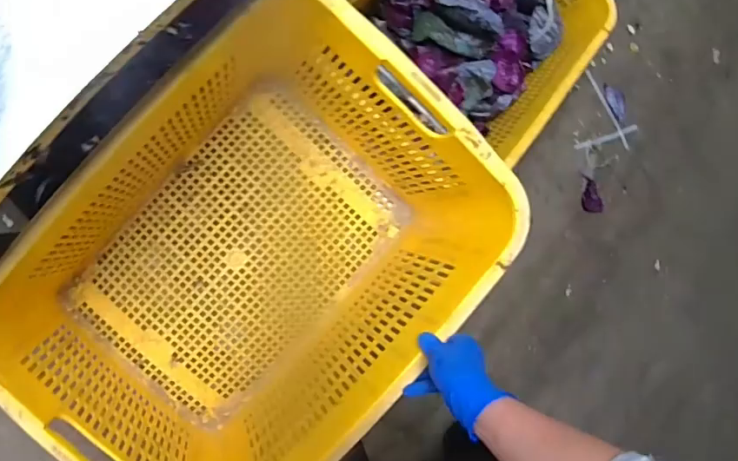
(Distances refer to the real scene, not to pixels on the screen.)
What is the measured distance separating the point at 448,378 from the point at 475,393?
0.121 feet

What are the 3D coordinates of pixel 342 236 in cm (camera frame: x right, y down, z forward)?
(-4.4, 1.1, 89.4)

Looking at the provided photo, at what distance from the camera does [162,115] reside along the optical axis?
55.9 centimetres

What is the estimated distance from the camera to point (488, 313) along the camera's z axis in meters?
1.440

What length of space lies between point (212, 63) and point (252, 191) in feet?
0.955

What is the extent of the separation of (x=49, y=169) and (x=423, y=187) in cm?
57.6

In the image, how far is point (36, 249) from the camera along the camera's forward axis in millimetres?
508

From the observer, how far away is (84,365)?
0.694 metres

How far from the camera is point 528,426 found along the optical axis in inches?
17.18

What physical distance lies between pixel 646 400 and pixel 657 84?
1114 millimetres

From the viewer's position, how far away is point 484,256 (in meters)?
0.671

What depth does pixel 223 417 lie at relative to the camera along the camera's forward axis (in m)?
0.845

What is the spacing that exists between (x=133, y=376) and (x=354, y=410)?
40.0 cm

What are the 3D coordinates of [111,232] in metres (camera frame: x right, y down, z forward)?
(-0.400, 0.009, 0.769)

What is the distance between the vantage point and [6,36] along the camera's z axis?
1.110 ft

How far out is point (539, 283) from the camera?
4.834ft

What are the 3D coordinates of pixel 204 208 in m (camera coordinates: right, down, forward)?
(-0.259, -0.034, 0.820)
